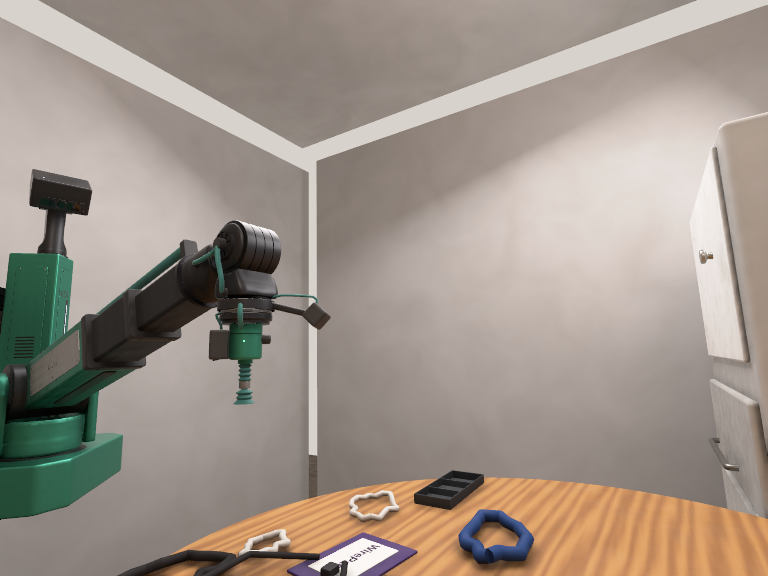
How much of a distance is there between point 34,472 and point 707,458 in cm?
231.3

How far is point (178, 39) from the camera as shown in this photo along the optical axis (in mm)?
2296

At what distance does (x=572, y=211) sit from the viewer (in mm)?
2220

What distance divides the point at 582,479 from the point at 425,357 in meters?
1.020

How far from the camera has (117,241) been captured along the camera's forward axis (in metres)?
2.146

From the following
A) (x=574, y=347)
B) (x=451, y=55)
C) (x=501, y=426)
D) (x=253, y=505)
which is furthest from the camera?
(x=253, y=505)

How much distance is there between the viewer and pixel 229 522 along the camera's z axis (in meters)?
2.516

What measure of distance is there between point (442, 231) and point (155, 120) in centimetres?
177.4

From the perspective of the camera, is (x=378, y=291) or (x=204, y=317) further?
(x=378, y=291)

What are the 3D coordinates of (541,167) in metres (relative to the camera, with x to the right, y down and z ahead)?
(0.871, -0.666, 2.334)

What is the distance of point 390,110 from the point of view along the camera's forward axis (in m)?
3.023

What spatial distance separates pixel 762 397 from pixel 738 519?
9.64 inches

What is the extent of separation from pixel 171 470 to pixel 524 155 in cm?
259.5

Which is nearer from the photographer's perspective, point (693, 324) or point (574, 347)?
point (693, 324)

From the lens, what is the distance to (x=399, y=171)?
284.0 centimetres

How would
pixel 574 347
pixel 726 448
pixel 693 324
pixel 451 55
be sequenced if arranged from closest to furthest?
pixel 726 448 < pixel 693 324 < pixel 574 347 < pixel 451 55

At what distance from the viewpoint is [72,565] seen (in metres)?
1.845

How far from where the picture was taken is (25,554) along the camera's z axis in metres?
1.716

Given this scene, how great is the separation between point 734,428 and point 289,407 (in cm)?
253.9

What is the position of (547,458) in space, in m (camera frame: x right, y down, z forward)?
(0.832, 0.867, 2.147)

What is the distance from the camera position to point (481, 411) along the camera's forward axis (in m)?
2.356

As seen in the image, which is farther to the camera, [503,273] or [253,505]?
[253,505]

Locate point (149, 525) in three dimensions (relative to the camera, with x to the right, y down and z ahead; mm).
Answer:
(-1184, 1200, 2132)
